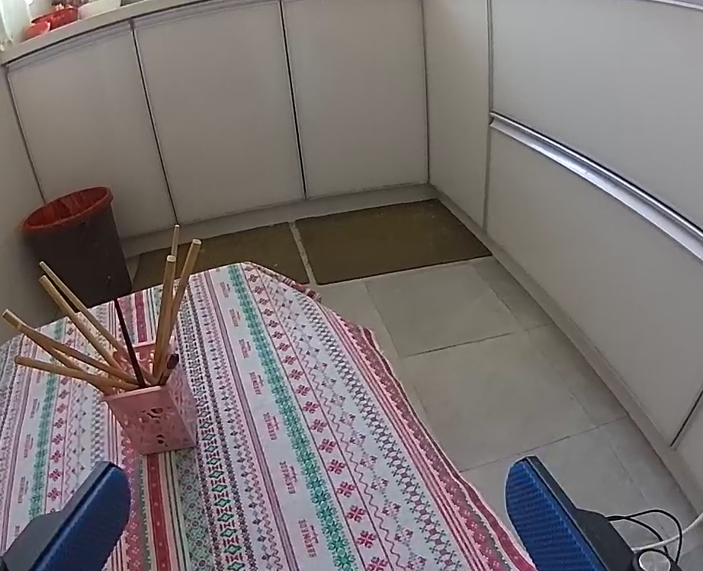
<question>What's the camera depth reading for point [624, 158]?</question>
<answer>The camera is 62.7 cm from point [624, 158].</answer>
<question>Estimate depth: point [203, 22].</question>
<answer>The depth is 107.9 cm.</answer>
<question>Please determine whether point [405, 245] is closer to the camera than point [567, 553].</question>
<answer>No</answer>
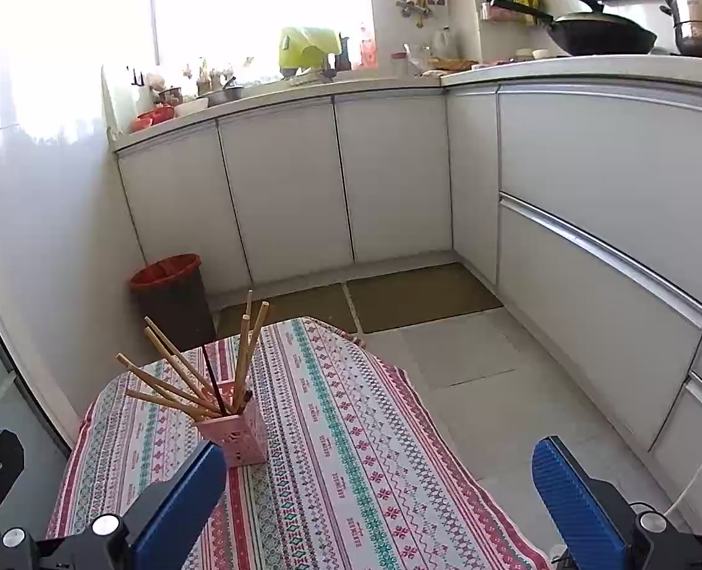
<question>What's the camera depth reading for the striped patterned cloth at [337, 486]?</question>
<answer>The camera is 42.5 cm from the striped patterned cloth at [337, 486].</answer>
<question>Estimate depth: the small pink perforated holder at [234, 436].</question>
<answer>The depth is 44.7 cm.</answer>
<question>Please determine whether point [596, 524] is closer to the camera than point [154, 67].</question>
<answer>Yes</answer>
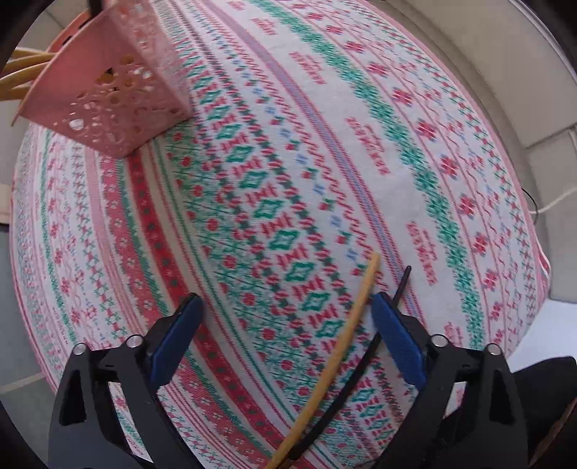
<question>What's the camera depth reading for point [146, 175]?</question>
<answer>The camera is 10.4 cm from point [146, 175].</answer>
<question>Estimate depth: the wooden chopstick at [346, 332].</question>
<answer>The depth is 9.6 cm.</answer>
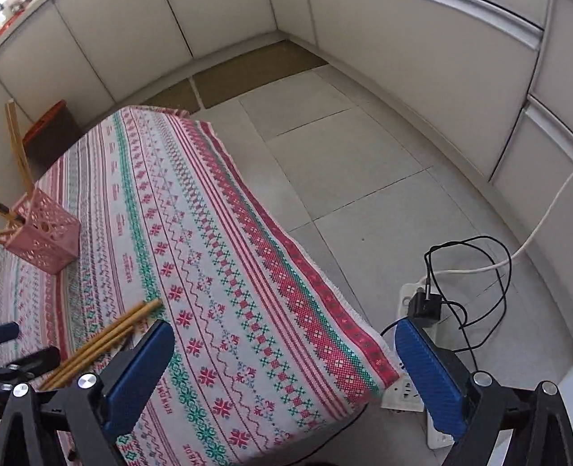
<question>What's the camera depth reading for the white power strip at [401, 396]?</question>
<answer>The camera is 34.0 cm from the white power strip at [401, 396].</answer>
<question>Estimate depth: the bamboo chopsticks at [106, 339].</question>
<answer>The depth is 22.3 cm.</answer>
